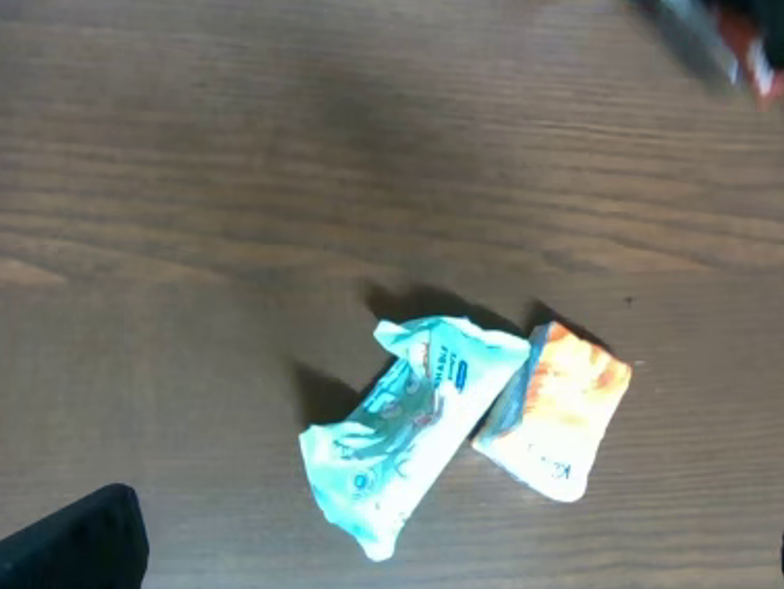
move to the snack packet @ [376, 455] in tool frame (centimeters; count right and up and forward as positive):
(-3.8, -12.5, 16.3)
